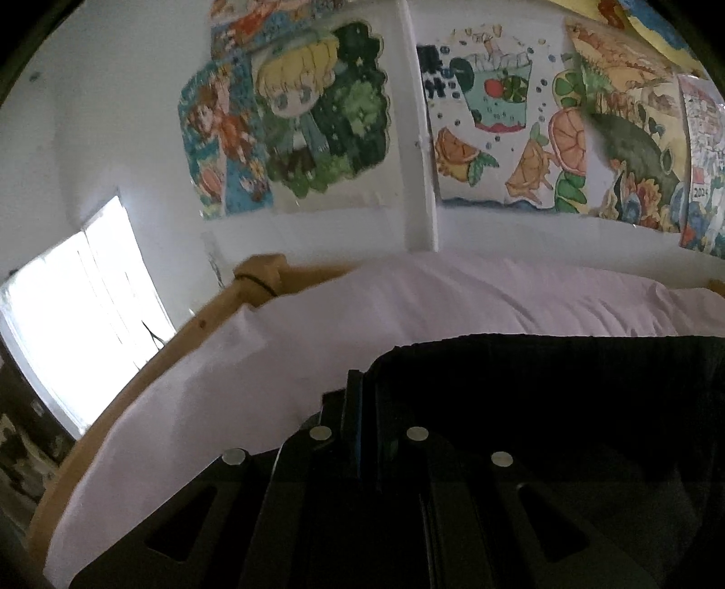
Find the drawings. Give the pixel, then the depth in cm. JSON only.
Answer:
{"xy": [316, 113], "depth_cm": 37.9}

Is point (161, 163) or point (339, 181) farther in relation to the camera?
point (161, 163)

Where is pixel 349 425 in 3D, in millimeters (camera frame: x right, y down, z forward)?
(-5, 37, 79)

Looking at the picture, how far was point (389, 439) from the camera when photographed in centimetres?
7.2

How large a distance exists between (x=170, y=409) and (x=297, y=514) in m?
0.23

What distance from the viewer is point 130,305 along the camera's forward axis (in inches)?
39.77

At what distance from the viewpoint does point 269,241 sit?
21.73 inches

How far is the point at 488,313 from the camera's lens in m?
0.28

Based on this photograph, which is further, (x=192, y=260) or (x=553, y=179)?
(x=192, y=260)

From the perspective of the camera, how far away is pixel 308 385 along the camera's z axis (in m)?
0.22

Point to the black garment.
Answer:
(543, 407)

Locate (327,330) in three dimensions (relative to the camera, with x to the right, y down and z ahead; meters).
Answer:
(-0.037, 0.027, 0.274)

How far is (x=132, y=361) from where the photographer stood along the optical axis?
4.093 ft

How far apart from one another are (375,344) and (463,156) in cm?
30.8

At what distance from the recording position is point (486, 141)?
0.33 metres

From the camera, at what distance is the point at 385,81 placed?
1.059ft

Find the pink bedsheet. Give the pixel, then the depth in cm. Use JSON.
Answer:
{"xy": [453, 298], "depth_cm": 30.3}

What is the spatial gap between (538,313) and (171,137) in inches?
32.19

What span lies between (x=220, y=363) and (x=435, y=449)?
0.25 meters

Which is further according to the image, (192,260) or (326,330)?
(192,260)
